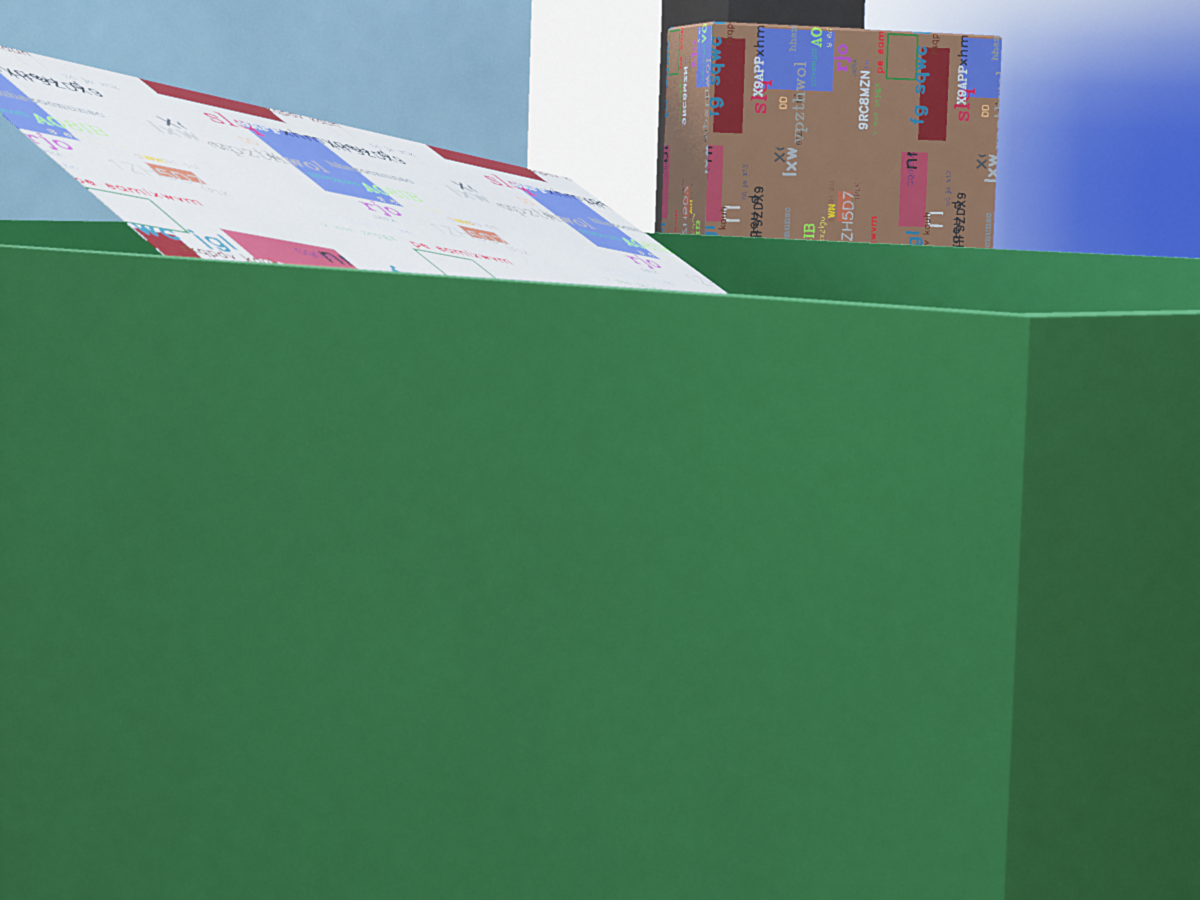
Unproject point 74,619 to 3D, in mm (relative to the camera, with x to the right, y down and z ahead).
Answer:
(-83, 27, 439)

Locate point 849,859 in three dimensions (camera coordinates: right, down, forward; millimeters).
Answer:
(29, 48, 325)

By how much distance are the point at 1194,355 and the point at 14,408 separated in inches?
8.11

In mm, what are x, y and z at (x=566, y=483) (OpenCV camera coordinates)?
(-4, 4, 356)

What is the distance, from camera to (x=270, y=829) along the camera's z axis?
40.5cm

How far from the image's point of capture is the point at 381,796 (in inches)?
15.21

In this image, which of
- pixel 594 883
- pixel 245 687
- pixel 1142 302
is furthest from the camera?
pixel 1142 302

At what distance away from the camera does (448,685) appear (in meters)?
0.375

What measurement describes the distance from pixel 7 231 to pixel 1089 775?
410 mm

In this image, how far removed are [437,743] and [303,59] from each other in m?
0.745

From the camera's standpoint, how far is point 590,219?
2.247ft

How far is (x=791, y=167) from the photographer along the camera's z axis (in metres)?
0.853

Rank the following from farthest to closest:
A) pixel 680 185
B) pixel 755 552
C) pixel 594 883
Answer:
pixel 680 185 > pixel 594 883 > pixel 755 552

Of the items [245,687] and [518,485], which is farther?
[245,687]

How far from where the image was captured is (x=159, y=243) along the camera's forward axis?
0.504 metres

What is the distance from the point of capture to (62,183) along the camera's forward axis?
102.3 centimetres

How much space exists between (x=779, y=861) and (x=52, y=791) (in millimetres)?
158

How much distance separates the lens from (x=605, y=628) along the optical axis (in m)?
0.353

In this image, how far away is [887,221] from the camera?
2.834 feet

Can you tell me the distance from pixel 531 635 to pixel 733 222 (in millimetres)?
498

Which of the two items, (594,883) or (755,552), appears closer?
(755,552)

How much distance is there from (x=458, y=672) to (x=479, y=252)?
9.57 inches

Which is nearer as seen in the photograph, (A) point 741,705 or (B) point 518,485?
(A) point 741,705
